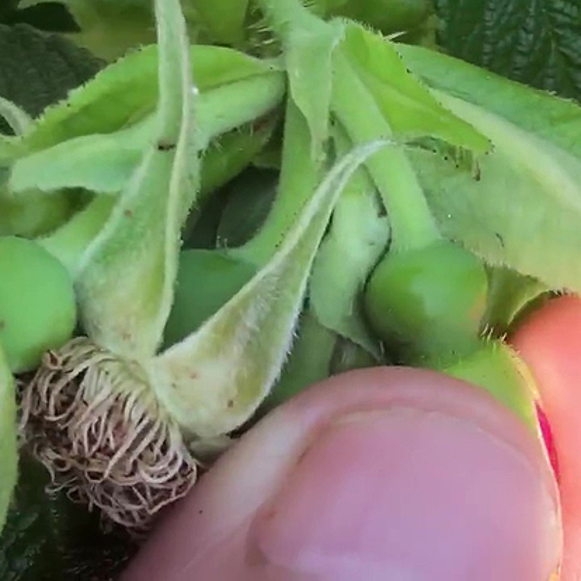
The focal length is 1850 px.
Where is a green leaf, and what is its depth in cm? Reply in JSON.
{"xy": [538, 118], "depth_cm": 13.5}
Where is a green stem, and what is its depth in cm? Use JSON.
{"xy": [385, 162], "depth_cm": 12.6}
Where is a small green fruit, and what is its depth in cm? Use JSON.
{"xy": [428, 302], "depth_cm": 12.4}
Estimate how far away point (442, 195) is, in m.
0.129
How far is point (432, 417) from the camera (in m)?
0.123
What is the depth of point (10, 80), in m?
0.164
